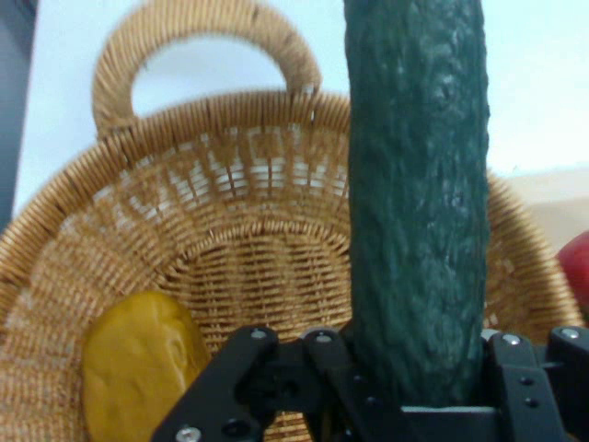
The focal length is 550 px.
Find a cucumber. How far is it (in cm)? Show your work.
Location: (416, 52)
Opposite edges: (349, 204), (486, 201)
Size in the image = sqrt((486 - 349)**2 + (204 - 201)**2) = 137 px
Actual size ~ 3.0 cm
Depth = focal length * actual size / size in the image = 550 * 3.0 / 137 = 12.0 cm
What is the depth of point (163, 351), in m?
0.254
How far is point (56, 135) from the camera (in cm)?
37.3
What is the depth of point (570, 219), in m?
0.321
